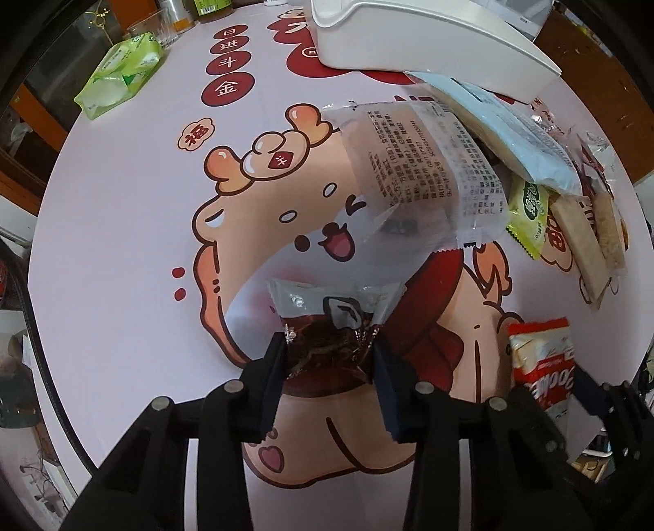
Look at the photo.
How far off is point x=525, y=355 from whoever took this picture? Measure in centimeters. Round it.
10 centimetres
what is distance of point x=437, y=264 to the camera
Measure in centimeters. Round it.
15 centimetres
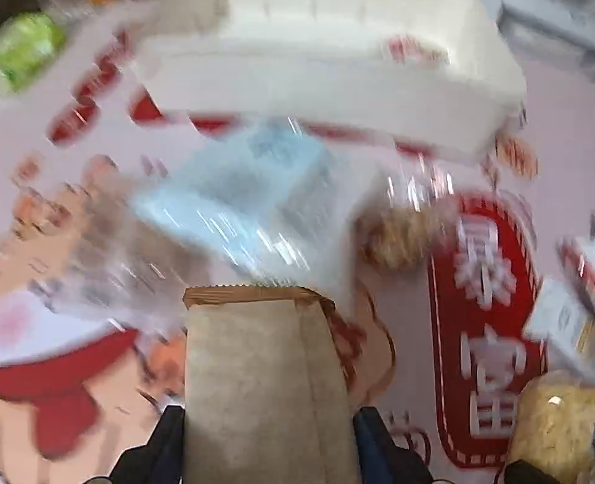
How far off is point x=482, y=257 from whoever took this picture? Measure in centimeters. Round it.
27 centimetres
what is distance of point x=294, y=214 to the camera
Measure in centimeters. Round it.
21 centimetres
